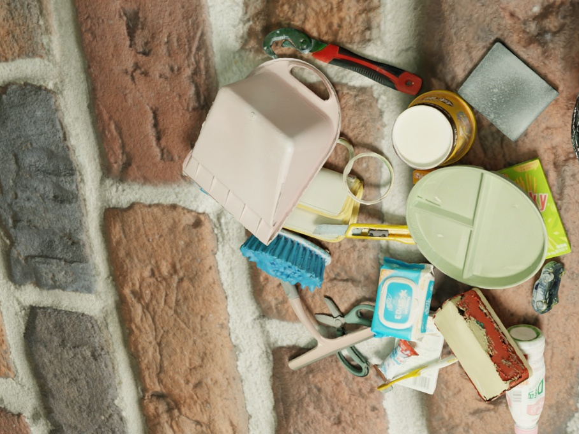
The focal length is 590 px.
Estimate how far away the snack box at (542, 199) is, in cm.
91.8
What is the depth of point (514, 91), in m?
0.870
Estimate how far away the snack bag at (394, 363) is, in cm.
105.0
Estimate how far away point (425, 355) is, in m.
1.045
